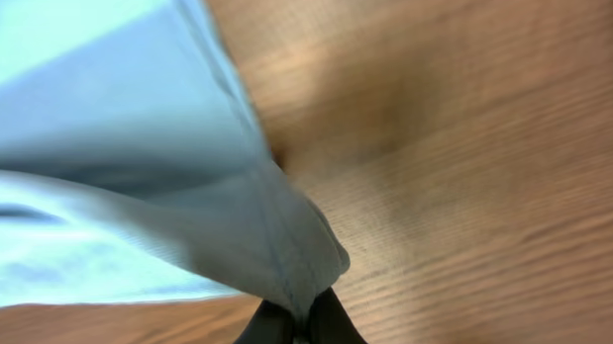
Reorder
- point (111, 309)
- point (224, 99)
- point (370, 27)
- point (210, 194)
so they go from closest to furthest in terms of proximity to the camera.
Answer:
point (370, 27) < point (224, 99) < point (210, 194) < point (111, 309)

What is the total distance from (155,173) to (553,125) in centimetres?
24.5

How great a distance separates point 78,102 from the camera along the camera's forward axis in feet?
0.65

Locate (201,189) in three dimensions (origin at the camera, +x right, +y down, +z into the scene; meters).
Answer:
(-0.071, 0.012, 0.216)

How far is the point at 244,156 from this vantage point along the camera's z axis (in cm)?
20.7

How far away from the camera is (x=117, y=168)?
0.21 m

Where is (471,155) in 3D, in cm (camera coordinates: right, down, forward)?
(9.9, -1.0, 19.4)

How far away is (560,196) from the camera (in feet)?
0.65

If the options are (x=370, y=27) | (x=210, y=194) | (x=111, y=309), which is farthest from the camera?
(x=111, y=309)

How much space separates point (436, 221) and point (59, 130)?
255 millimetres

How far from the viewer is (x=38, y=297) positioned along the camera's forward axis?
0.27 meters

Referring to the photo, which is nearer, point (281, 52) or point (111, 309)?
point (281, 52)

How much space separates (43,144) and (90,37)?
0.09 meters

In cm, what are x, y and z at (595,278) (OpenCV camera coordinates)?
(19.2, 7.1, 21.6)

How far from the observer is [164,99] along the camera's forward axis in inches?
7.64

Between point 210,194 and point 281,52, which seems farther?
point 210,194

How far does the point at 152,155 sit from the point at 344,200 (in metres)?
0.13

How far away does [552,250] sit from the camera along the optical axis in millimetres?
212

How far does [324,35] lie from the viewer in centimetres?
17.7

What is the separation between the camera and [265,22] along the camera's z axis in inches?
6.97

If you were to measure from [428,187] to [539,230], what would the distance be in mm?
78

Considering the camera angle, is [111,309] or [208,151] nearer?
[208,151]

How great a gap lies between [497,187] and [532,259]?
0.200 ft
